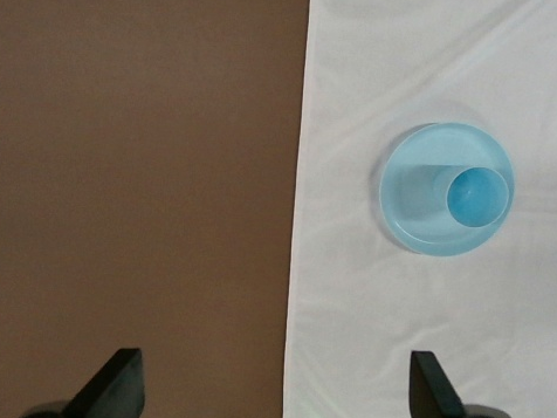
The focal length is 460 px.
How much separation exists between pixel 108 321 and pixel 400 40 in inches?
22.27

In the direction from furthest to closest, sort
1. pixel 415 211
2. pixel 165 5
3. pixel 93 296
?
pixel 93 296 → pixel 415 211 → pixel 165 5

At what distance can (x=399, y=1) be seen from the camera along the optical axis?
1.852 feet

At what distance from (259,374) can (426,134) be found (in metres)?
0.43

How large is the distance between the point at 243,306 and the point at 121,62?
0.37m

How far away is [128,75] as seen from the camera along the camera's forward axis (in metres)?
0.60

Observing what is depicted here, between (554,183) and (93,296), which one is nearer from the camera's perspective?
(554,183)

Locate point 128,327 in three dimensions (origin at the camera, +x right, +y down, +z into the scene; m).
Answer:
(-0.219, 0.173, 0.676)

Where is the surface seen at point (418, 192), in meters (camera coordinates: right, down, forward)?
(0.193, -0.023, 0.613)

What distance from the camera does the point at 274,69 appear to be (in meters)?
0.59

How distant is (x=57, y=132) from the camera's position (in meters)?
0.62

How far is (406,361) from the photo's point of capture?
67.5 cm

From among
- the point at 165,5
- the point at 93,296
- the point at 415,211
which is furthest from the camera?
the point at 93,296

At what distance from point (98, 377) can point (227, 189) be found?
0.50m

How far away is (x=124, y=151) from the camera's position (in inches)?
24.37

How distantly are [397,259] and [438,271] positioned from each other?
0.06 meters

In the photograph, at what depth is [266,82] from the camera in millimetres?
593

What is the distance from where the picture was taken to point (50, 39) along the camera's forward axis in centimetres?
59.0

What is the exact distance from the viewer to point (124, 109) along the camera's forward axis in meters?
0.61

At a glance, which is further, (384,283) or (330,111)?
(384,283)

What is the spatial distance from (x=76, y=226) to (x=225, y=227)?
0.676 feet

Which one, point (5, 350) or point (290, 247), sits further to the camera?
point (5, 350)

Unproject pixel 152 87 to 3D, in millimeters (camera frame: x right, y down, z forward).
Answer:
(-163, -159, 599)
